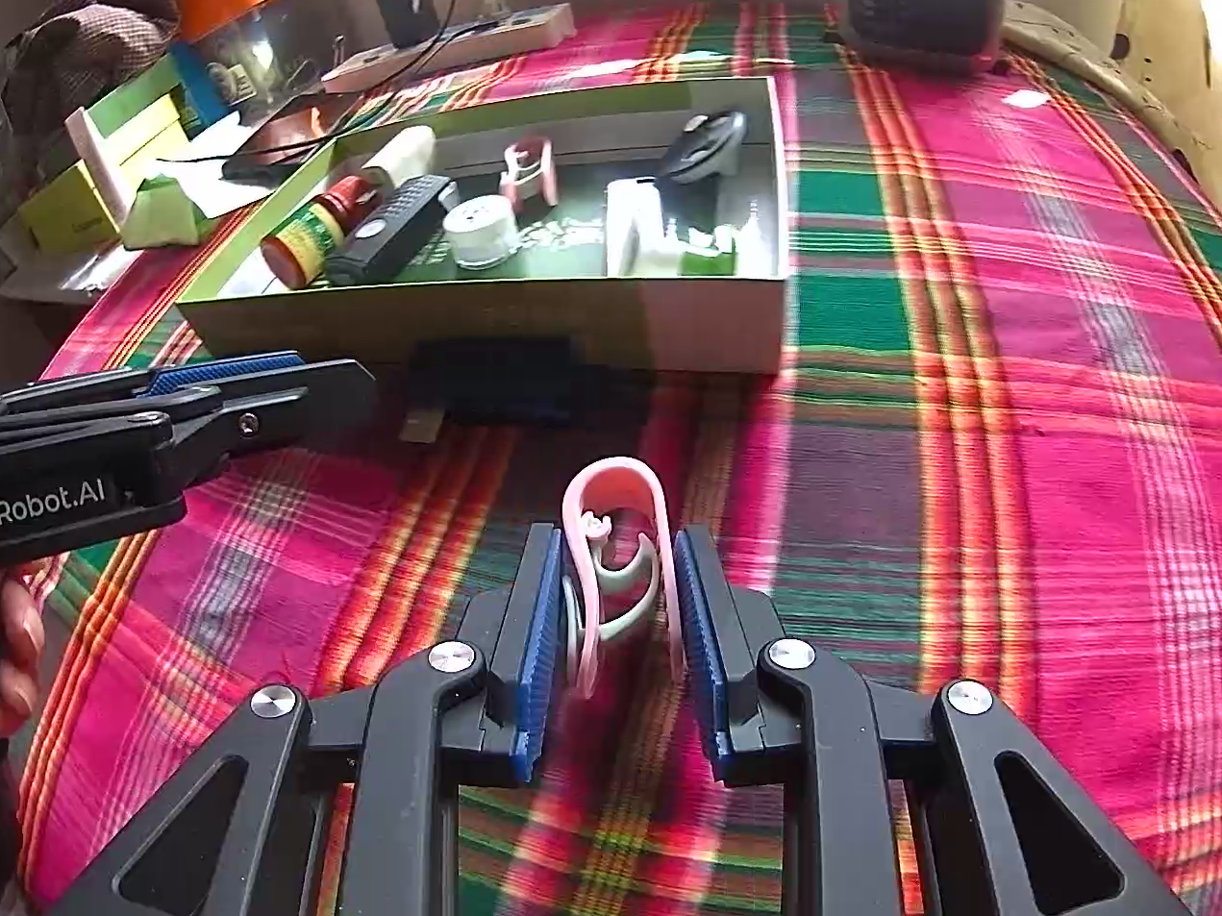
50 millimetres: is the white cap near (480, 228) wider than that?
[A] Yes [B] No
B
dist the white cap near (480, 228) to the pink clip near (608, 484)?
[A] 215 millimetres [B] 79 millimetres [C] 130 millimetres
C
